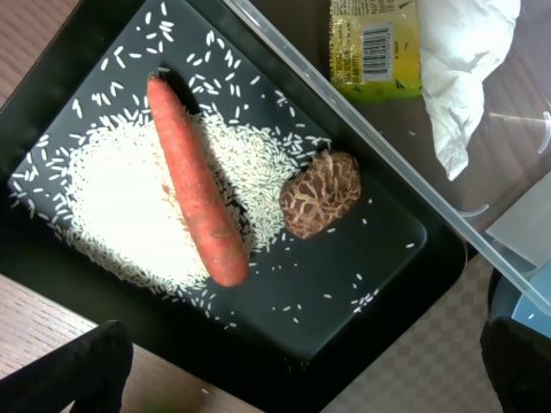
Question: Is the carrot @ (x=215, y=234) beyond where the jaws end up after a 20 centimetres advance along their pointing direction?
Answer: no

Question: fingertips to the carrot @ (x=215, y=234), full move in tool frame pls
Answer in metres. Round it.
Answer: left: 0.06 metres, down: 0.04 metres, forward: 0.13 metres

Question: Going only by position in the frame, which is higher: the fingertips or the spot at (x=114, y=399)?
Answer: the fingertips

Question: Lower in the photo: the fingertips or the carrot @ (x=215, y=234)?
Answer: the fingertips

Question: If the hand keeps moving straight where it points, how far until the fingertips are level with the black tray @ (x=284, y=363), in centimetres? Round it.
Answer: 15 centimetres

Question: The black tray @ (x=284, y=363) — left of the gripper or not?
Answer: yes

